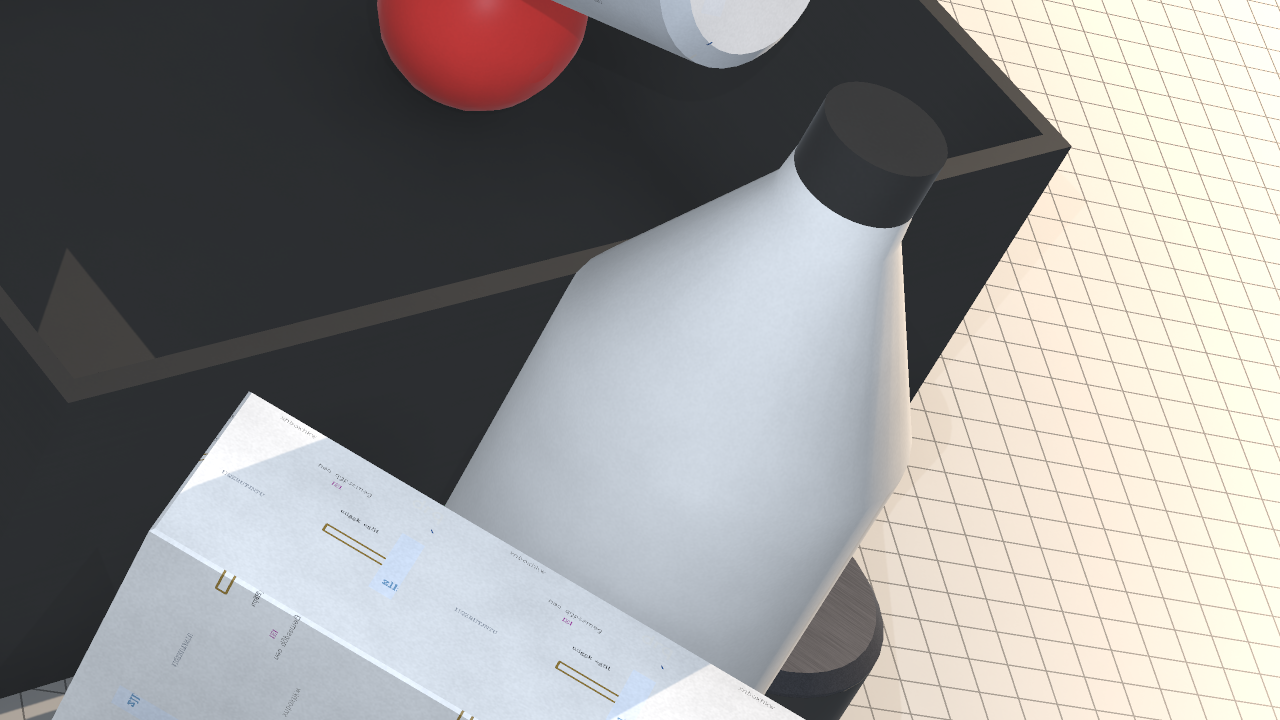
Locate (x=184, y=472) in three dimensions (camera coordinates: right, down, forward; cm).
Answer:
(-11.6, 2.9, 133.9)

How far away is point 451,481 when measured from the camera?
56.74 inches

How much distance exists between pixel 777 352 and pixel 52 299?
37.7 cm

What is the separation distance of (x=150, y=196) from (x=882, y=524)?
23.9 centimetres

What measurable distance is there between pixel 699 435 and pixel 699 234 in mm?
46

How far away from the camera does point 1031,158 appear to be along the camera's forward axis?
1526 millimetres

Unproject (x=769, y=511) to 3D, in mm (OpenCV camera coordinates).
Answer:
(29, 34, 1172)

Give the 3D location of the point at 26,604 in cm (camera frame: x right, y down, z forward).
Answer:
(-15.6, 6.2, 133.8)

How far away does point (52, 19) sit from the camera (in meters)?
1.576

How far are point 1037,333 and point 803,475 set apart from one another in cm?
51.3

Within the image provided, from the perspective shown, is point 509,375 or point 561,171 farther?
point 561,171

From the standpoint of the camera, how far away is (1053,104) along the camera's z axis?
1775 millimetres

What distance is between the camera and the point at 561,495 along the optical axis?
3.895 ft

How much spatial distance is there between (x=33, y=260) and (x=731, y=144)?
0.243m

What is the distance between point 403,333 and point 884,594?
245mm

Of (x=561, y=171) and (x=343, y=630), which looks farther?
(x=561, y=171)

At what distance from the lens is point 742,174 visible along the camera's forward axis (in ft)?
5.331

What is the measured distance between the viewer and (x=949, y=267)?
1.547m

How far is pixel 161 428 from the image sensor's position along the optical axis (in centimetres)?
131.4

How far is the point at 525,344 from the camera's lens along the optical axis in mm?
1408

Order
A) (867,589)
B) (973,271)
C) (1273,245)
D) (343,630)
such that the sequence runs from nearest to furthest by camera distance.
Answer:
1. (343,630)
2. (867,589)
3. (973,271)
4. (1273,245)

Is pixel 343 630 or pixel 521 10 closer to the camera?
pixel 343 630

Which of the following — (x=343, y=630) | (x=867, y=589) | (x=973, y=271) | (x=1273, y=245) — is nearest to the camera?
(x=343, y=630)
